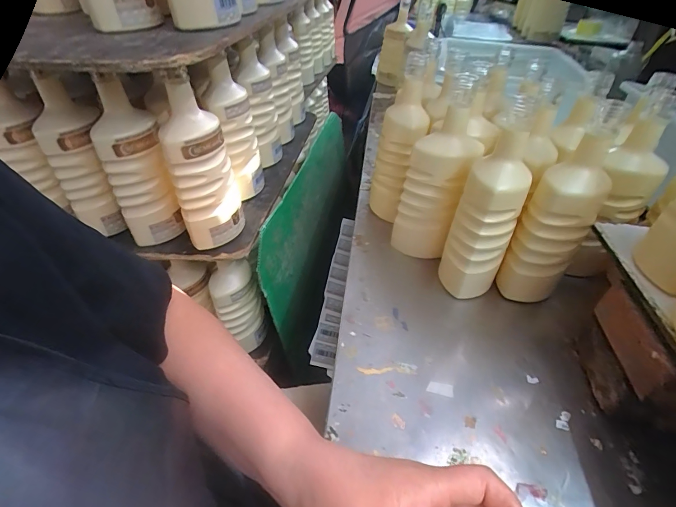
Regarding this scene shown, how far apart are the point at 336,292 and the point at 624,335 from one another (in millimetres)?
463

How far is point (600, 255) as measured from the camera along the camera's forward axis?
1.653 feet

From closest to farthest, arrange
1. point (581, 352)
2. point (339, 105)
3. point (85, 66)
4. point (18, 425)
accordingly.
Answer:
1. point (18, 425)
2. point (85, 66)
3. point (581, 352)
4. point (339, 105)

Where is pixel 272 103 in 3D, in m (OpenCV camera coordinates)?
(-0.116, -0.265, 0.638)

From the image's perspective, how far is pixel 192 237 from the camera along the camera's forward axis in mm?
516

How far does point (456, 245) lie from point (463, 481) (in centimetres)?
29.0

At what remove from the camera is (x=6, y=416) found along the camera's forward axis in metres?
0.16

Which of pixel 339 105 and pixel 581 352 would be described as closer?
pixel 581 352

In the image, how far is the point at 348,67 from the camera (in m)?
1.17

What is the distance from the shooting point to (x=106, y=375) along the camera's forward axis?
0.689 ft

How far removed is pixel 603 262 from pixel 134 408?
58.2 cm

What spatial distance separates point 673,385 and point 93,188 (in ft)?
2.23

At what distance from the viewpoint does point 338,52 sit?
114.7 centimetres

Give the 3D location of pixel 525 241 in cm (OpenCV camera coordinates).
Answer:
(23.2, -1.5, 44.5)

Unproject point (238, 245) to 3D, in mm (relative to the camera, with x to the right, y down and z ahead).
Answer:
(-150, -13, 542)

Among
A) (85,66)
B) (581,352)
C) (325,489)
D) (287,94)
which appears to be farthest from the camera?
(287,94)

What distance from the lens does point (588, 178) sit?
0.40 meters

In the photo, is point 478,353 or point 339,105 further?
point 339,105

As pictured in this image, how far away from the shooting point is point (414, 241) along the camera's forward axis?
0.55 metres

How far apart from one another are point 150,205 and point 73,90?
173mm

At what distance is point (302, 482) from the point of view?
22.5cm

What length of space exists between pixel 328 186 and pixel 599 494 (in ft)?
2.30
